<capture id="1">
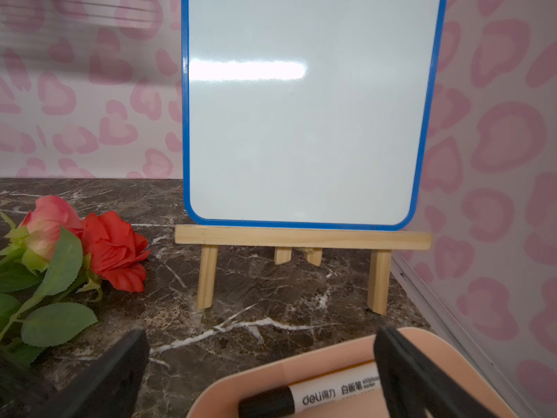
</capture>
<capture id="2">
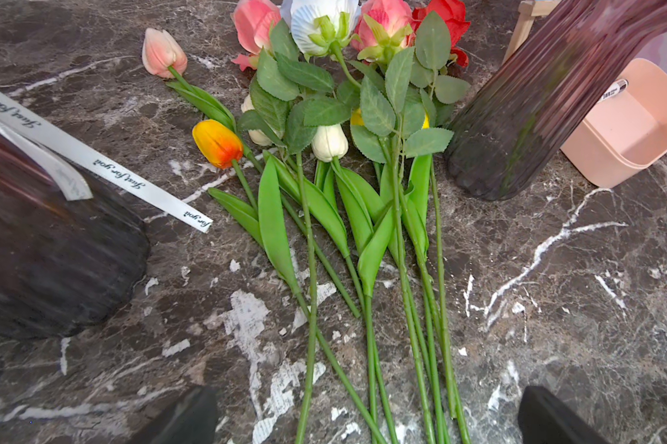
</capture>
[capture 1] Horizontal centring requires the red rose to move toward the right.
